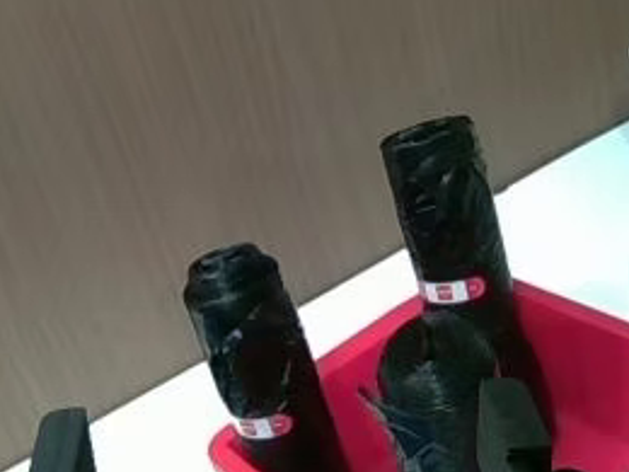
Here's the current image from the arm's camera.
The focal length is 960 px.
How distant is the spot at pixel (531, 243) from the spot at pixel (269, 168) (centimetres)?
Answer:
18.9cm
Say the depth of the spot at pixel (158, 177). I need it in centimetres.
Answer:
58.6cm
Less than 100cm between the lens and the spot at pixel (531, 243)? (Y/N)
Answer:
Y
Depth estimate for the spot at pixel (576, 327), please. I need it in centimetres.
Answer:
46.2cm
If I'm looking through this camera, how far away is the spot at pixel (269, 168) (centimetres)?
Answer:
62.4cm
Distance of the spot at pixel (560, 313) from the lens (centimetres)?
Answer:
46.7cm
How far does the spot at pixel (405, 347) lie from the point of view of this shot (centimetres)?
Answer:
30.4cm
